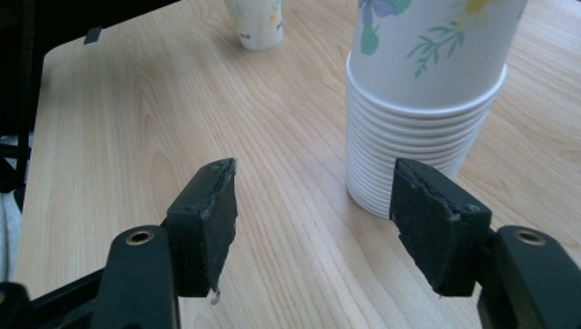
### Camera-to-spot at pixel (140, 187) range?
0.260 meters

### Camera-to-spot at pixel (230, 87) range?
0.326 meters

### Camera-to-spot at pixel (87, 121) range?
0.330 meters

